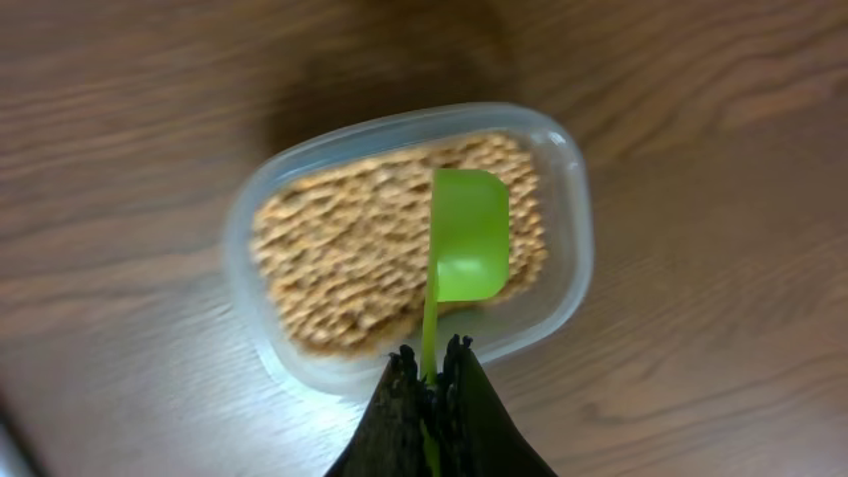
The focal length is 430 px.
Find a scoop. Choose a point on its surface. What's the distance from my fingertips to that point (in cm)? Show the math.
Where the fingertips would meet: pixel (419, 394), depth ~ 9.5 cm
Scoop: pixel (469, 206), depth ~ 11.9 cm
Ahead = object depth - fingertip depth = 11.9 - 9.5 = 2.4 cm
Right of the fingertips ~ 1.4 cm
Down from the fingertips ~ -4.3 cm
Total distance = sqrt(ahead**2 + right**2 + down**2) = sqrt(2.4**2 + 1.4**2 + (-4.3)**2) = 5.1 cm
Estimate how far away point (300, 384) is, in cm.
18.8
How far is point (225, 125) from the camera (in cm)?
22.2
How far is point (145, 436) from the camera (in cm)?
25.3
